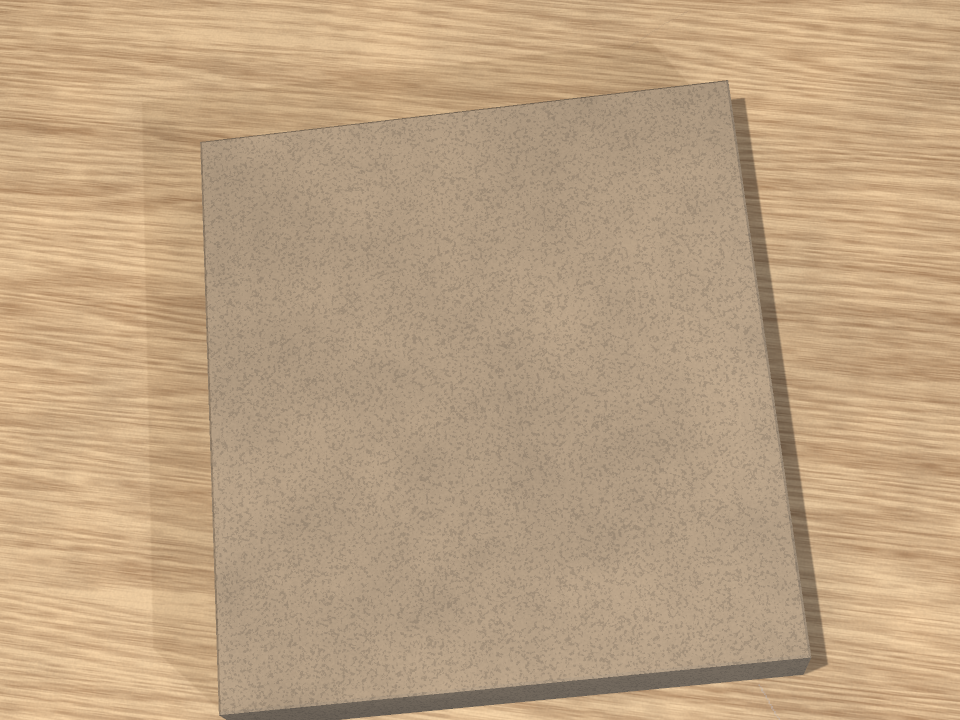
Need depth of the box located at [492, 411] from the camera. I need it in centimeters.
55.7 cm
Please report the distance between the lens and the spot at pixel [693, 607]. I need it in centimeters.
53.1 cm
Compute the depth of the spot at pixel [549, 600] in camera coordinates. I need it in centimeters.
53.6 cm
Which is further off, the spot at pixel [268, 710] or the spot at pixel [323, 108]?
The spot at pixel [323, 108]
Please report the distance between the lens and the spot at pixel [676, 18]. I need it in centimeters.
63.2 cm
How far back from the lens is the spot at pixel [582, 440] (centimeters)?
55.1 cm
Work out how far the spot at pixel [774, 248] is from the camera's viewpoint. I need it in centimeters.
60.0 cm
